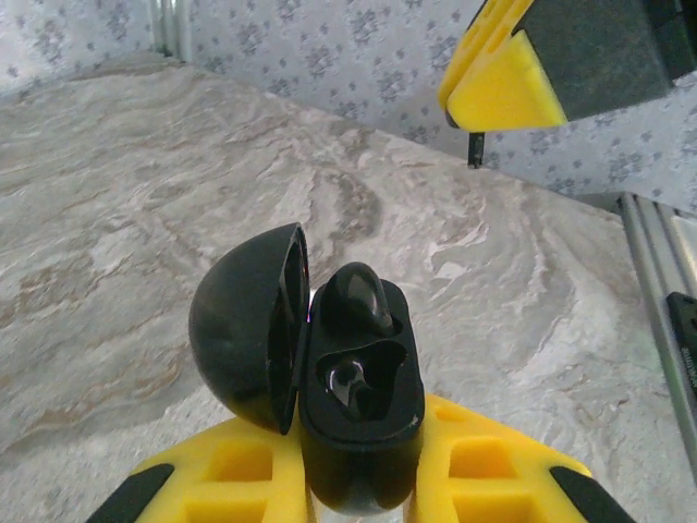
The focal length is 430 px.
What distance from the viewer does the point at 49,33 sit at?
0.50m

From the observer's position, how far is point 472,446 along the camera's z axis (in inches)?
2.69

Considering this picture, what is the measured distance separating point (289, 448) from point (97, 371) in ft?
0.85

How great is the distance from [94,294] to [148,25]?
0.52 metres

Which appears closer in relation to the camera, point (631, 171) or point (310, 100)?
point (631, 171)

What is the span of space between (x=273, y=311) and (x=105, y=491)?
231mm

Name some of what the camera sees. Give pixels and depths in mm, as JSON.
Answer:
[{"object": "open charging case", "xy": [359, 409], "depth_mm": 68}]

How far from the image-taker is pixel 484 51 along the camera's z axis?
15.3cm

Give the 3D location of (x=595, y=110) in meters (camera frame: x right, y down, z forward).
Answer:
(0.079, -0.050, 0.139)

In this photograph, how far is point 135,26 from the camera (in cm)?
62.1

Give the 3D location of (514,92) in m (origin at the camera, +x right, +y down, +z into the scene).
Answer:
(0.054, -0.057, 0.141)

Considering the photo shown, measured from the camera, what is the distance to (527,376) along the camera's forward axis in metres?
0.34

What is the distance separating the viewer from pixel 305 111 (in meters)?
0.58

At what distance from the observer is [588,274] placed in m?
0.45

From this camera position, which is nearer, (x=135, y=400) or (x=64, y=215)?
(x=135, y=400)

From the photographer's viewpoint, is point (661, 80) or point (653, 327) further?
point (653, 327)

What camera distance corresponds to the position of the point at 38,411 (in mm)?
245

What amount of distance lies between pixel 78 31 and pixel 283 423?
0.66 metres
